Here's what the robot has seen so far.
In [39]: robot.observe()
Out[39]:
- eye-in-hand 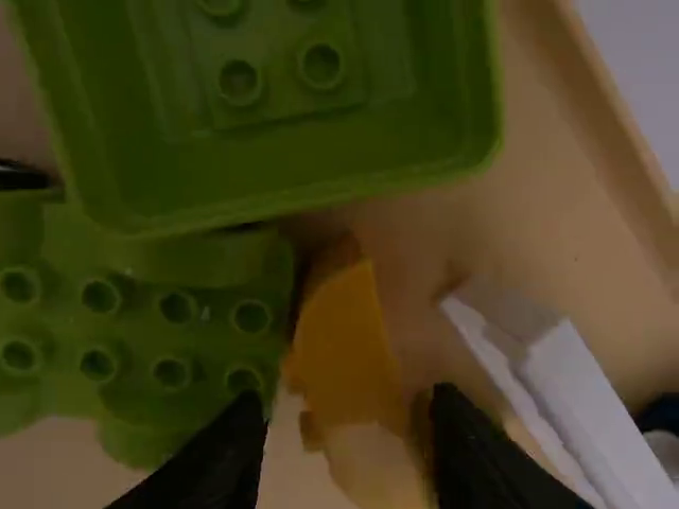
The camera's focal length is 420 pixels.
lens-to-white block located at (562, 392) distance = 9 cm
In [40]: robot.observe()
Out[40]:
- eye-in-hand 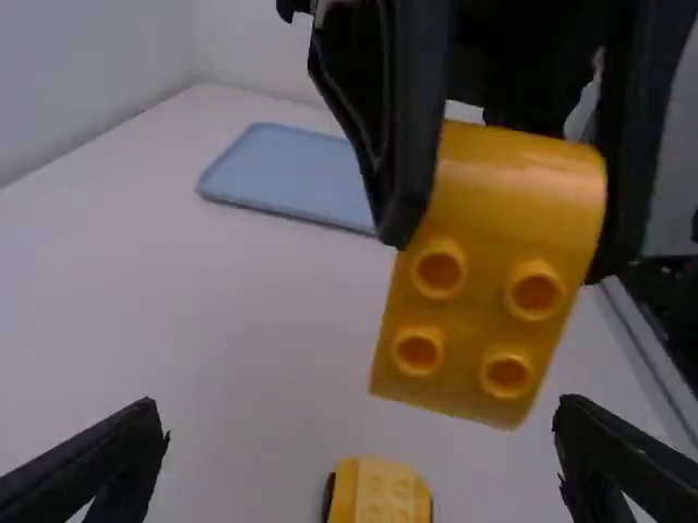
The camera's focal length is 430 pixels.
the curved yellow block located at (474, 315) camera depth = 7 cm
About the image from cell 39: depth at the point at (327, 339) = 9 cm
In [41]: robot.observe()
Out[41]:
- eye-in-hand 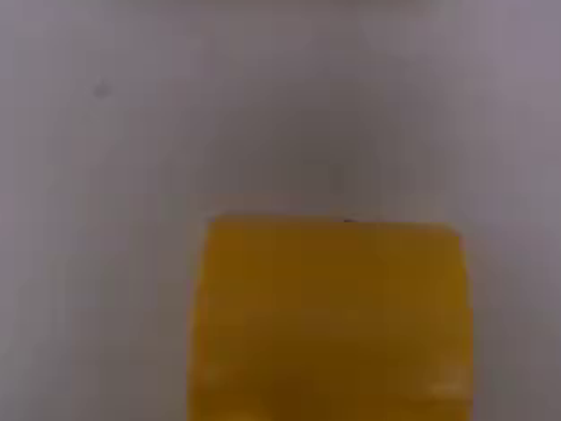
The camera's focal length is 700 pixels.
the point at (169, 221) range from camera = 10 cm
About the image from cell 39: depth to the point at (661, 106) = 12 cm
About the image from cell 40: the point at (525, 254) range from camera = 7 cm
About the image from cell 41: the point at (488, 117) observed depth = 9 cm
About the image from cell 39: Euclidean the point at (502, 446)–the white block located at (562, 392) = 3 cm
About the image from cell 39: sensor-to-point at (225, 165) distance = 7 cm
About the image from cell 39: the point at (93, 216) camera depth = 6 cm
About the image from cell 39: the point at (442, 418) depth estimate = 9 cm
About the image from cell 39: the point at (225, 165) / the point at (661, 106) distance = 12 cm
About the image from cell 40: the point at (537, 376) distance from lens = 7 cm
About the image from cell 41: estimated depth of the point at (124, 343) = 10 cm
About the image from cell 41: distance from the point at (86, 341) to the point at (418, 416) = 5 cm
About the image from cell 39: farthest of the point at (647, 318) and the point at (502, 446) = The point at (647, 318)
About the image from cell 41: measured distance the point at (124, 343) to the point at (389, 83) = 5 cm
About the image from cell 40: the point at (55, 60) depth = 51 cm
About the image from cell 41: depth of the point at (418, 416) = 7 cm
